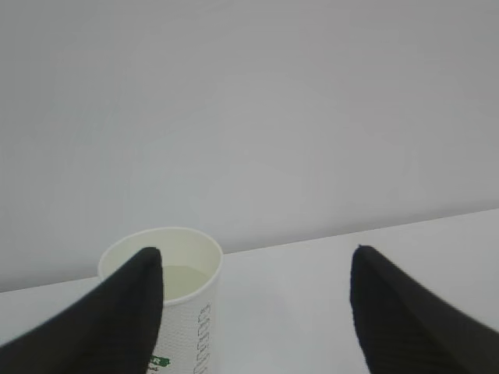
From the fingertips, the distance to the cup located at 196,330 comes to sixteen centimetres.
